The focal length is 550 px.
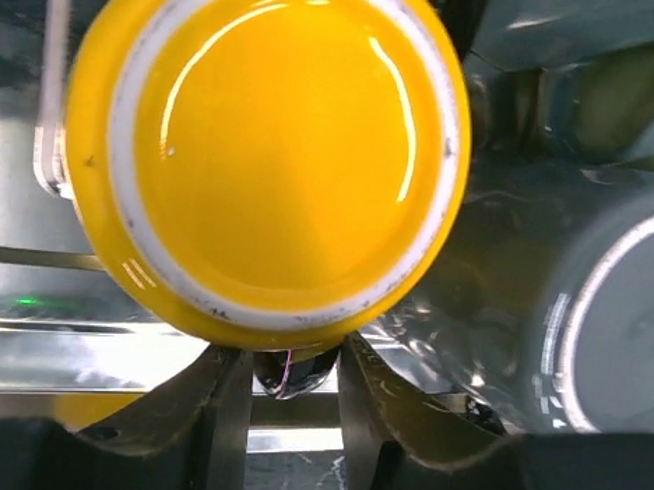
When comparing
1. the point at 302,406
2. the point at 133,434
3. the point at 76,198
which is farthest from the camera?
the point at 302,406

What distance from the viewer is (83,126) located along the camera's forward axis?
9.2 cm

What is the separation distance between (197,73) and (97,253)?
3.7 cm

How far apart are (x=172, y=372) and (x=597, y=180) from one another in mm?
149

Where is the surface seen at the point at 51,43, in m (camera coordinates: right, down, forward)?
(-0.080, -0.058, 0.156)

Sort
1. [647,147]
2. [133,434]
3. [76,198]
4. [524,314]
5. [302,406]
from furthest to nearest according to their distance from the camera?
[302,406] → [647,147] → [524,314] → [76,198] → [133,434]

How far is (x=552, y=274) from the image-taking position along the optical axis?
0.14 metres

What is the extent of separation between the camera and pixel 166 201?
0.319 ft

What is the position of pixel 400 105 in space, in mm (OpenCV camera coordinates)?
(14, -27, 108)

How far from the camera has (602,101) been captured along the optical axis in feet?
0.61

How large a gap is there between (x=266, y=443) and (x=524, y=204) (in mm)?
124

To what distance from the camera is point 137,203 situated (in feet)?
0.31

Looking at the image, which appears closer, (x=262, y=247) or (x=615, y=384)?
(x=262, y=247)

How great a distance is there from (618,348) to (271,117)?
0.363 ft

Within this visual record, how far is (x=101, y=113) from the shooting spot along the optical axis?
0.09 metres

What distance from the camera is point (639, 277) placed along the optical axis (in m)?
0.14

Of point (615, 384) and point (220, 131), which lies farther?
point (615, 384)

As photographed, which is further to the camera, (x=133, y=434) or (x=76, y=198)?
(x=76, y=198)

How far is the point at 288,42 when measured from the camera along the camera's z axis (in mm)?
99

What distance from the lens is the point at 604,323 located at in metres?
0.14

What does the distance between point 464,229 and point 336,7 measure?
88mm

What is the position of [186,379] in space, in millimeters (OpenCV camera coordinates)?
(-26, 25, 99)

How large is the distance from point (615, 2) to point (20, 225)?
0.18 m
